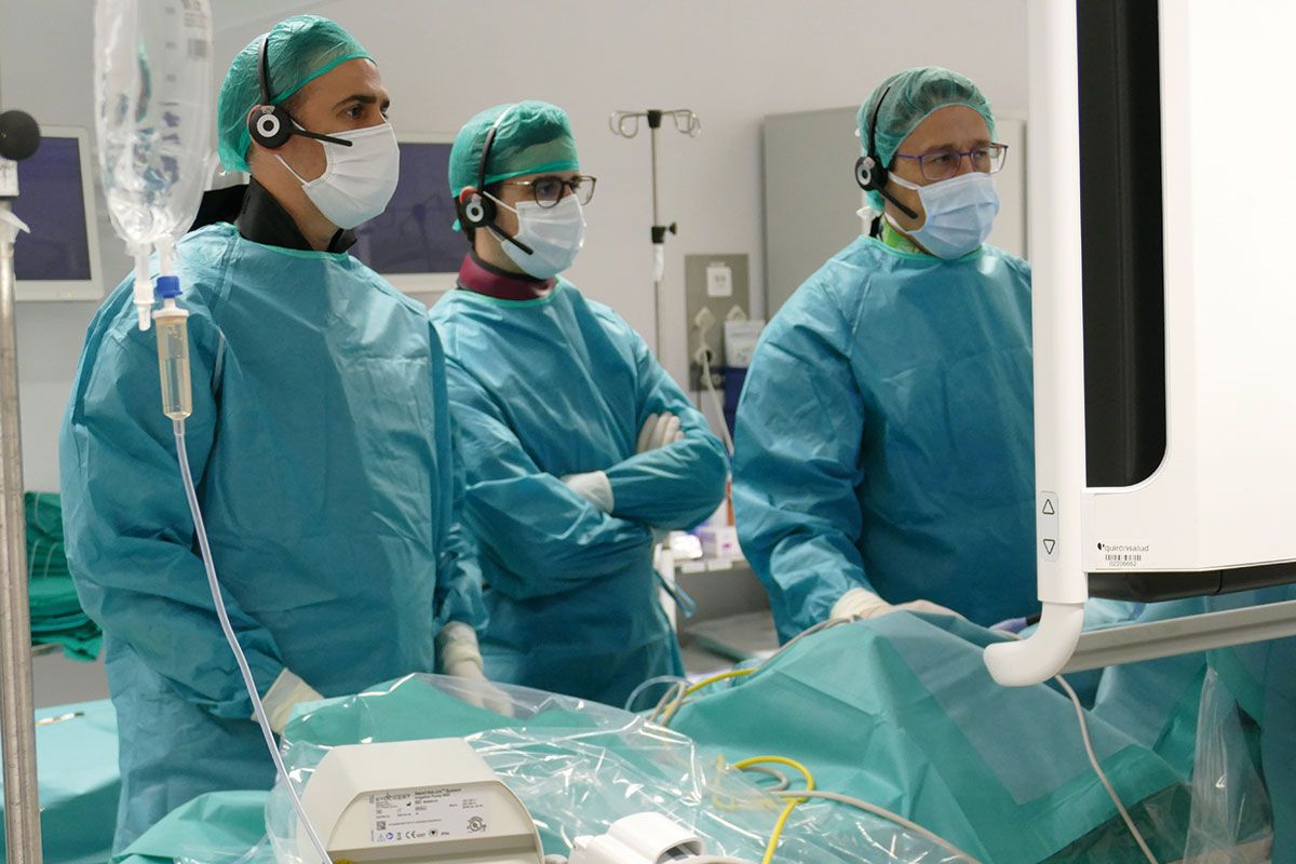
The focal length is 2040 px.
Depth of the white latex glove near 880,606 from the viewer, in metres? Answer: roughly 2.90 metres
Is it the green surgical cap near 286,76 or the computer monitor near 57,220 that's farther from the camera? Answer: the computer monitor
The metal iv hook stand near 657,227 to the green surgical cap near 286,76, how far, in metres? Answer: roughly 1.86 metres
